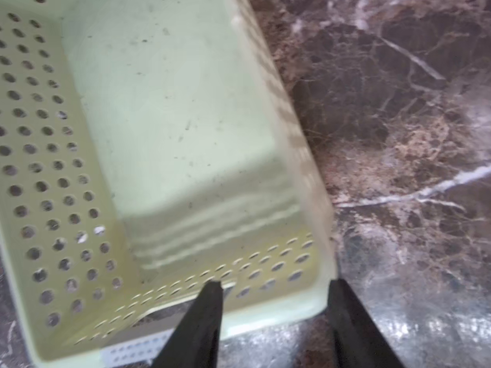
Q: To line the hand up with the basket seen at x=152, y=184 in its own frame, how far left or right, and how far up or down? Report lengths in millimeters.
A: Left by 107 millimeters, down by 45 millimeters
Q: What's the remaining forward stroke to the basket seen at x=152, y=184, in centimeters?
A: 13.2 centimeters
